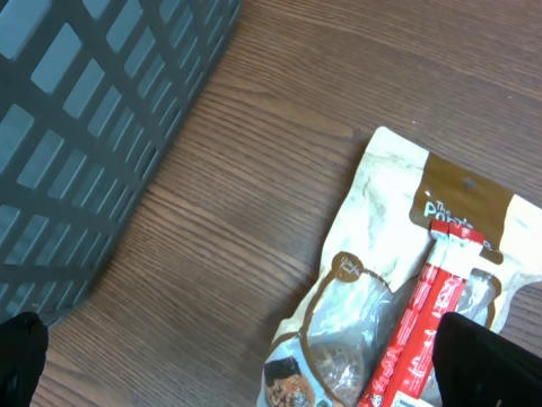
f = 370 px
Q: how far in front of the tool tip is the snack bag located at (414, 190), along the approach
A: Around 186 millimeters to go.
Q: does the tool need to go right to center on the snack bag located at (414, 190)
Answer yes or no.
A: Yes.
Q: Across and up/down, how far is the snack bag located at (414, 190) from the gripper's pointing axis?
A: You'd move 139 millimeters to the right and 41 millimeters down.
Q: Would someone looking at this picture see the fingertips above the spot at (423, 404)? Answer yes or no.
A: Yes.
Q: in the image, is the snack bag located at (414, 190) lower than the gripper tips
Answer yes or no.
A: No.
